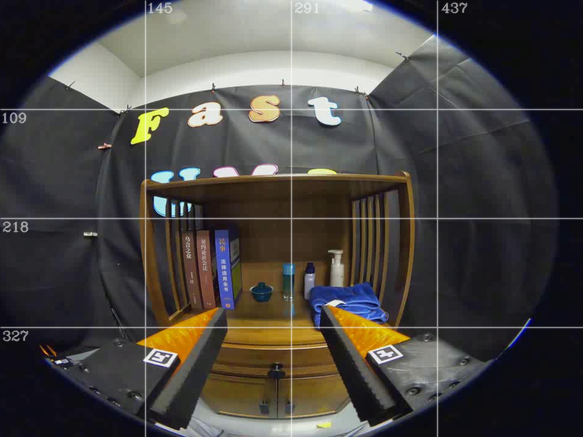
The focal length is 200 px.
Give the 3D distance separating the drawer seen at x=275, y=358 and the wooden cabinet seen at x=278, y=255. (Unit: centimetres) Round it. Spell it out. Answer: forty-five centimetres
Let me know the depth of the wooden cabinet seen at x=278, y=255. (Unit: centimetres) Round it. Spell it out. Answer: seventy-two centimetres
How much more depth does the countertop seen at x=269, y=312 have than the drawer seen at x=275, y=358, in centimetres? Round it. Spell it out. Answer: nineteen centimetres
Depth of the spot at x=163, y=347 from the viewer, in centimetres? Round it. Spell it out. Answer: six centimetres
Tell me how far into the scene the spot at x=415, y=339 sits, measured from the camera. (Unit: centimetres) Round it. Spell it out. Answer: six centimetres
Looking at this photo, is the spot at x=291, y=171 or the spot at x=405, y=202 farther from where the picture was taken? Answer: the spot at x=291, y=171
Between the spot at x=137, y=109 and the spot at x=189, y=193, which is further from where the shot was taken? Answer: the spot at x=137, y=109
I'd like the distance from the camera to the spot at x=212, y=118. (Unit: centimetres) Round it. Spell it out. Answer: one hundred six centimetres
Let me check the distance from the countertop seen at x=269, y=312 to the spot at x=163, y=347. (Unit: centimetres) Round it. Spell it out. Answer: forty-nine centimetres
